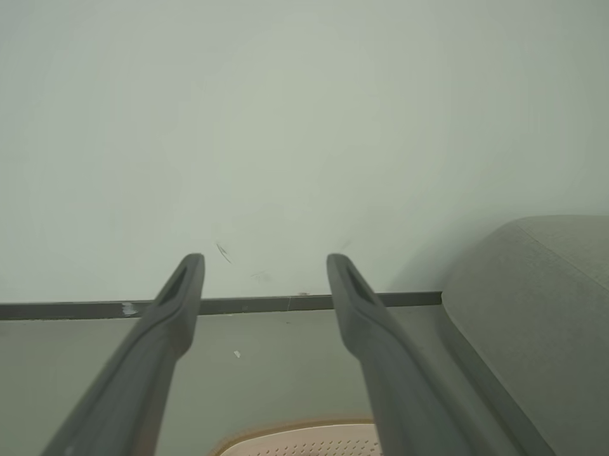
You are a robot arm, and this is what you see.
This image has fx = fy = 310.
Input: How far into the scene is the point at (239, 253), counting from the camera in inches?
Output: 23.6 inches
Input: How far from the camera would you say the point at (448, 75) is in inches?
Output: 19.6 inches
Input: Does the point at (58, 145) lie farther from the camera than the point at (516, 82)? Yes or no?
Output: No
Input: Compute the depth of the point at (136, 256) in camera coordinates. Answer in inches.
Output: 21.5 inches
